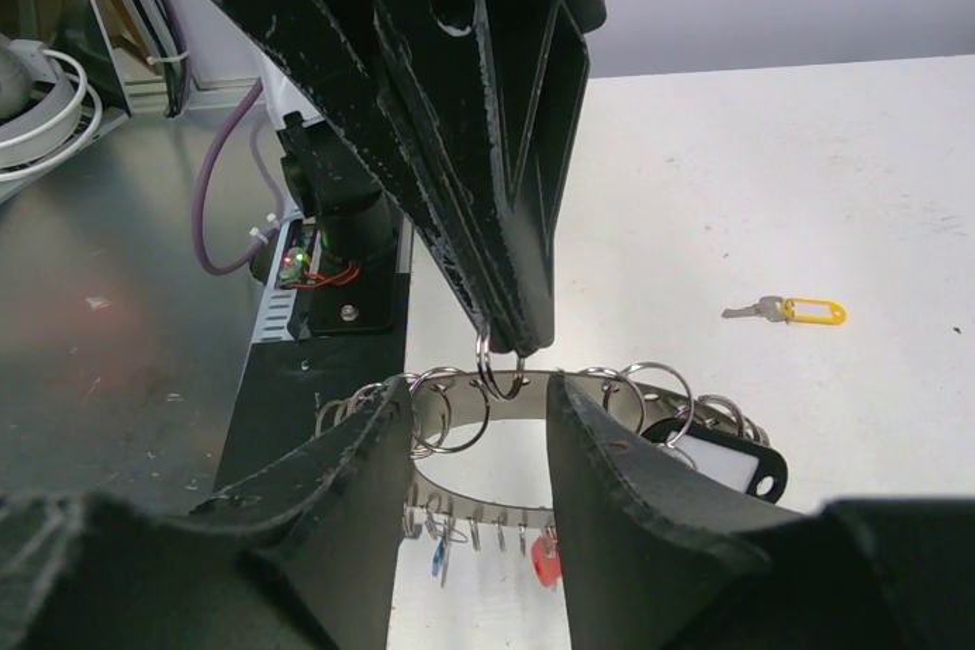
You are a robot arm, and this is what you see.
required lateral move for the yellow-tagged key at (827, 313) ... right
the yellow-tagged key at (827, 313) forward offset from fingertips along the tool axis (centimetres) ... 22.3
